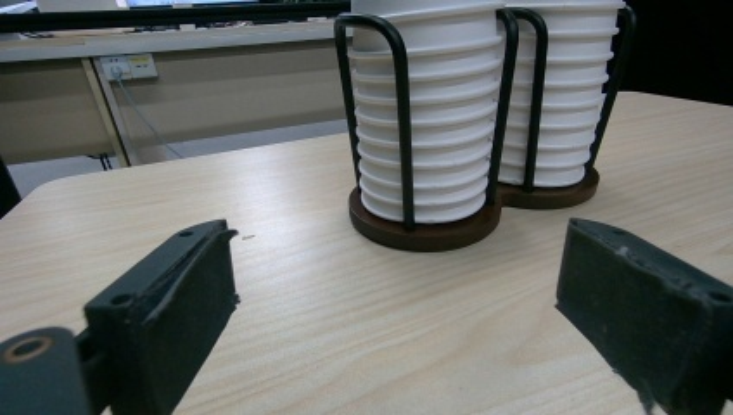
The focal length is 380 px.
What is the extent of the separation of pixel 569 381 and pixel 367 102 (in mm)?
162

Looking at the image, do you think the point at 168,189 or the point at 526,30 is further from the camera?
the point at 168,189

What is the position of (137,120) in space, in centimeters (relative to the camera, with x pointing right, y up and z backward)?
(-83.7, 32.0, -136.0)

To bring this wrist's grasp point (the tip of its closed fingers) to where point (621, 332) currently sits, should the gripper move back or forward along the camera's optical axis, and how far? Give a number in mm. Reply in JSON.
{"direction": "back", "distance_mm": 40}

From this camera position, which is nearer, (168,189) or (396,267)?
(396,267)

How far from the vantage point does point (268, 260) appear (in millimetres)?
222

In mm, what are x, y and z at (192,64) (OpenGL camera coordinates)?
(-625, 514, -1340)

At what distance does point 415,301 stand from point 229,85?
143.3 cm

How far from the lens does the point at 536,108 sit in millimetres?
238

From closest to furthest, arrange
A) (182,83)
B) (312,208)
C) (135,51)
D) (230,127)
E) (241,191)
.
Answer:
(312,208) < (241,191) < (135,51) < (182,83) < (230,127)

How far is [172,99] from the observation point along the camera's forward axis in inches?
53.85

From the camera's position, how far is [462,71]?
0.19 metres

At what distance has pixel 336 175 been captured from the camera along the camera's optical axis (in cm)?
33.4

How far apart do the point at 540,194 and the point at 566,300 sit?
0.19 meters

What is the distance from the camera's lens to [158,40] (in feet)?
3.94

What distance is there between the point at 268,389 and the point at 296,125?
1497 millimetres

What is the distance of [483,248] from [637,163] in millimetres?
214

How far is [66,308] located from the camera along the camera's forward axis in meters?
0.19

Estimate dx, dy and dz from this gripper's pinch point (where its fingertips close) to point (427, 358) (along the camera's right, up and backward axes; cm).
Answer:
(1.6, -5.5, -4.2)

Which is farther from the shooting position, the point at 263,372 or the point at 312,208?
the point at 312,208

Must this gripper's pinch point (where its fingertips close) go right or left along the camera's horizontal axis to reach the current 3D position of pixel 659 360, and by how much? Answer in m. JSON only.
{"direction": "right", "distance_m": 0.042}

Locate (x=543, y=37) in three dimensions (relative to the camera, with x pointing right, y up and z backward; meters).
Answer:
(0.104, 0.100, -0.219)

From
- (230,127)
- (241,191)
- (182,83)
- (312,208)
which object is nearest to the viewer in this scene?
(312,208)

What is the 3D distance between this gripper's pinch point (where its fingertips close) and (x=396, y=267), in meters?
0.10

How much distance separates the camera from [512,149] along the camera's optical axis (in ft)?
0.86

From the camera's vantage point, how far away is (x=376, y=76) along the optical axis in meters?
0.20

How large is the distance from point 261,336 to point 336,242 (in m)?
0.08
